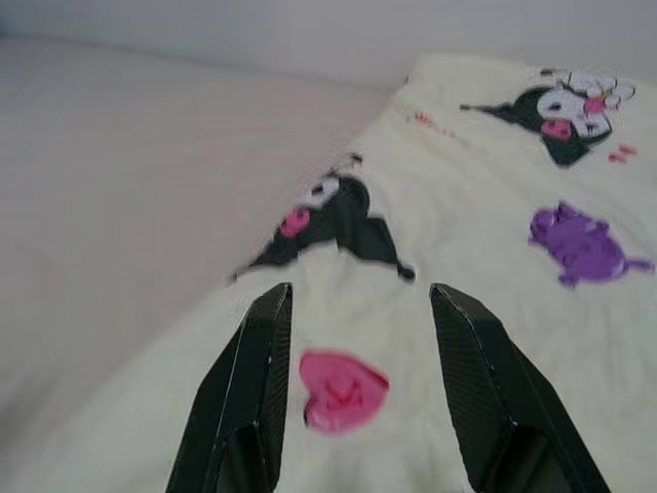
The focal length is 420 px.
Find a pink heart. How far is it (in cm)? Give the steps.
Location: (339, 388)
Edge pixels: (308, 391), (387, 391)
Apparent size = 387 - 308 = 79 px
Real size ≈ 5.8 cm
Depth = focal length * real size / apparent size = 420 * 5.8 / 79 = 30.8 cm
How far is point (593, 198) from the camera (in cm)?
47.6
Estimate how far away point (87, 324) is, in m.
0.427
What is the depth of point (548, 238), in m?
0.429
